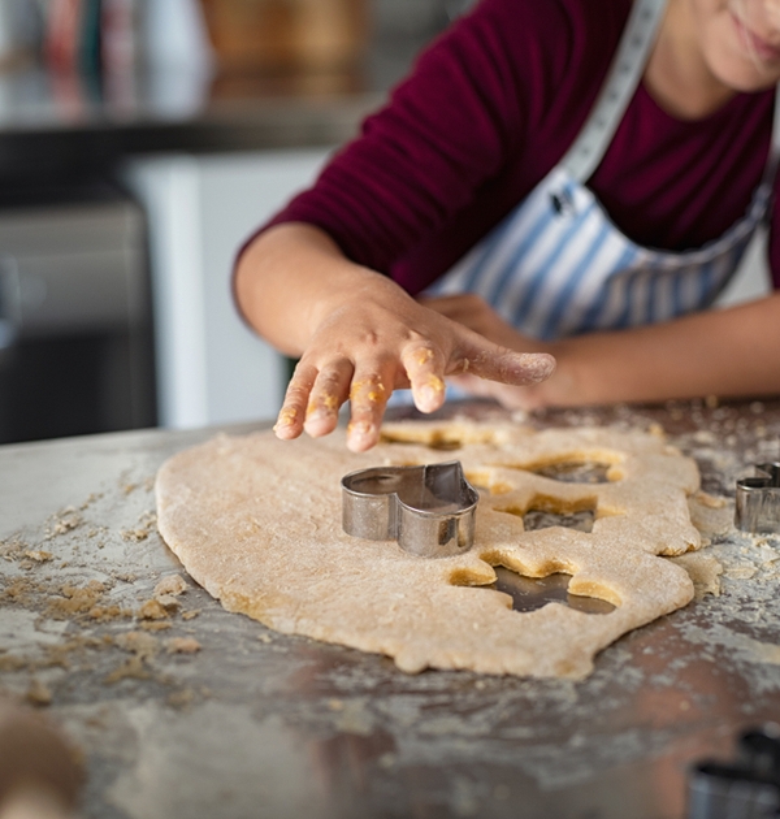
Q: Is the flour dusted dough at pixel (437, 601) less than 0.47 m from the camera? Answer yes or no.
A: no
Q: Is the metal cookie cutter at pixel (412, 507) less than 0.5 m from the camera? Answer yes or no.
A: no
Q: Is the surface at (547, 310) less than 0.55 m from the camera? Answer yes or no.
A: no
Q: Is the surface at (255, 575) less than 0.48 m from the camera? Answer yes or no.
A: no
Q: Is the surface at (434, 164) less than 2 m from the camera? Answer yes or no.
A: yes
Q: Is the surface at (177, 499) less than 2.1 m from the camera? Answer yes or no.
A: yes
